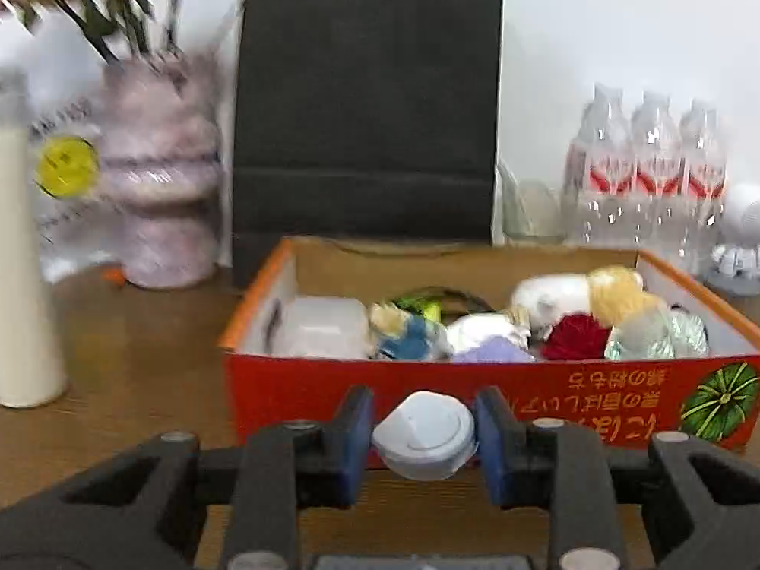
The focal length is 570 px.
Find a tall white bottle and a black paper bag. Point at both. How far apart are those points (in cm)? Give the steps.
Tall white bottle: pixel (4, 245), depth ≈ 28.7 cm
Black paper bag: pixel (368, 109), depth ≈ 51.2 cm
Difference in the image plane ≈ 25.2 cm
Depth difference = 51.2 - 28.7 = 22.5 cm
Straight-line distance = √(difference in the image plane² + depth difference²) = √(25.2² + 22.5²) = 33.8 cm
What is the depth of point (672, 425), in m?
0.307
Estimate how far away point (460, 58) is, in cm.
49.7
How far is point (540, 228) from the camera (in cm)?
63.8
